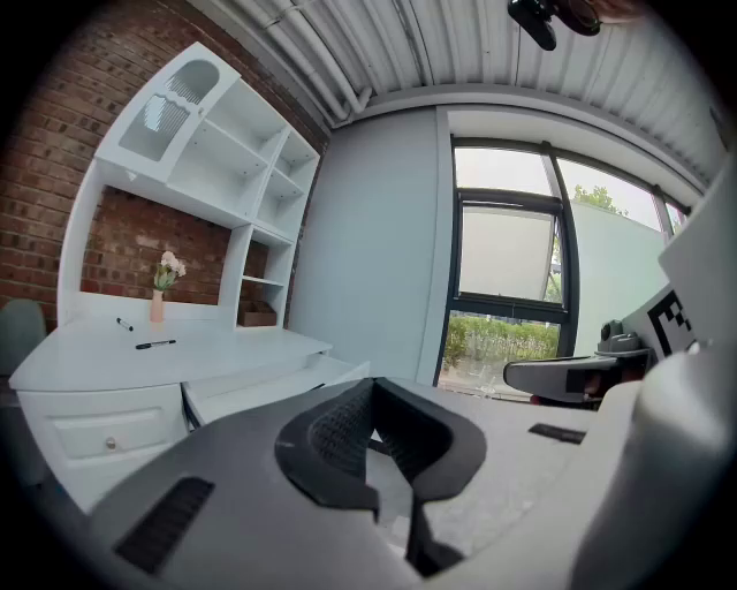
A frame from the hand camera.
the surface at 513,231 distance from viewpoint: 1.079 meters
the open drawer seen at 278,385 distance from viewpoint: 0.555 meters
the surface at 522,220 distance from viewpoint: 1.054 meters
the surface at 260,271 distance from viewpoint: 1.071 meters
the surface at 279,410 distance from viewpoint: 0.062 meters
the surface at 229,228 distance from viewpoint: 0.784 meters
